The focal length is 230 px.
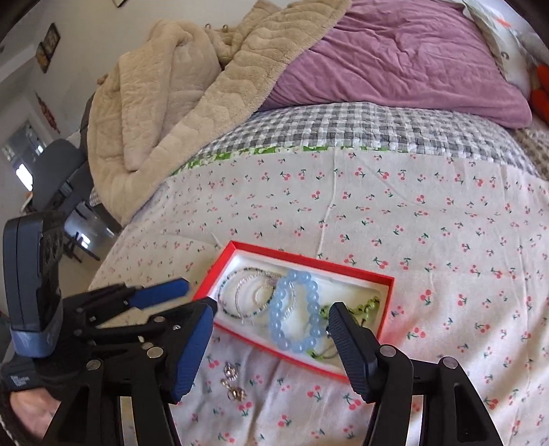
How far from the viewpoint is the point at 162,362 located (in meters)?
0.06

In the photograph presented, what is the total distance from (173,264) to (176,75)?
26.65 inches

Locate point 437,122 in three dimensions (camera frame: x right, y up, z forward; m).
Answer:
(0.315, 0.207, 0.328)

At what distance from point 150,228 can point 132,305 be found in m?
0.33

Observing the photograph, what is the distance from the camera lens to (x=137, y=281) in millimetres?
342

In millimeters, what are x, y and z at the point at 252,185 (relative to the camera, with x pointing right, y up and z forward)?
(-39, 66, 392)

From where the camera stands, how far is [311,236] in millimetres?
281

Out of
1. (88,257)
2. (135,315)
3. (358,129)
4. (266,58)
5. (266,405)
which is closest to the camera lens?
(266,405)

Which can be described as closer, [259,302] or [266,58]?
[259,302]

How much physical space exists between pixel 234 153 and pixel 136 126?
0.42m

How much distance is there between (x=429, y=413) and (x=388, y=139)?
37.8 centimetres

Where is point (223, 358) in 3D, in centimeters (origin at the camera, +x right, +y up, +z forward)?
(-5.6, -14.7, 21.2)

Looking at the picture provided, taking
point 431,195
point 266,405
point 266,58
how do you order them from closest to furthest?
point 266,405
point 431,195
point 266,58

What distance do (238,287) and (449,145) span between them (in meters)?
0.39

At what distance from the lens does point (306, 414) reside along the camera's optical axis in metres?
0.15

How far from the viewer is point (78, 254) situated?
1.37 metres

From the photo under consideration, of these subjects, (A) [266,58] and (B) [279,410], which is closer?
(B) [279,410]

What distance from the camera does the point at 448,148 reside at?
0.901 feet

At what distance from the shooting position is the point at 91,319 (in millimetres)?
124

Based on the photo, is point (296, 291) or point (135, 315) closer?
point (296, 291)

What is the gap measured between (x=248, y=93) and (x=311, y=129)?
0.823 ft

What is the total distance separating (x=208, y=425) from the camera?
0.16m

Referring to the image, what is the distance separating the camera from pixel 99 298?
14.4 cm
